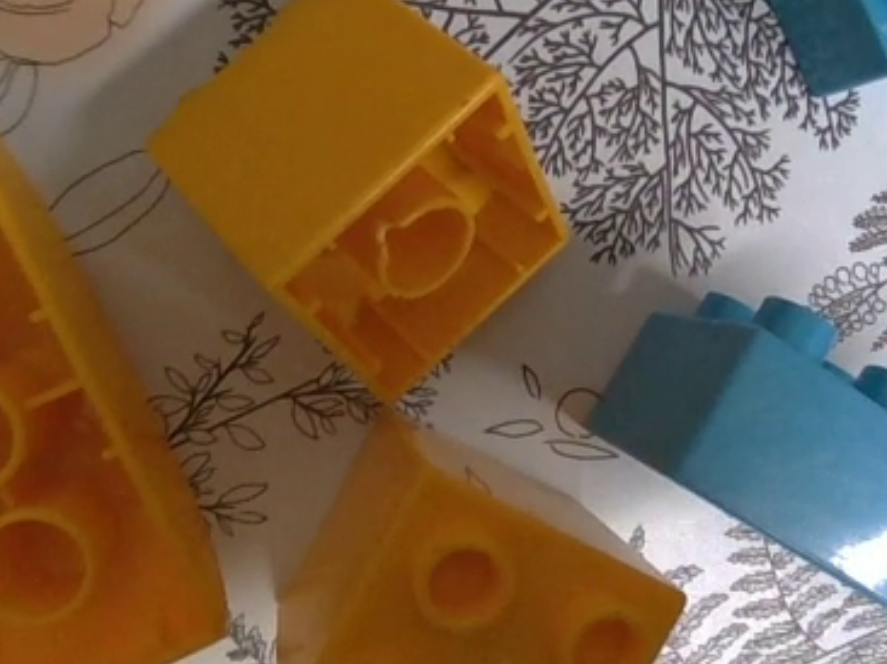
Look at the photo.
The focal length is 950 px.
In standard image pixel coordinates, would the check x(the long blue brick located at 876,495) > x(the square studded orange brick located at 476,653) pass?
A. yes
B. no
A. yes
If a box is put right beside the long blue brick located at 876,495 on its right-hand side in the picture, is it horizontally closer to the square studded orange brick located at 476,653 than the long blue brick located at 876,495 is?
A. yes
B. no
B. no
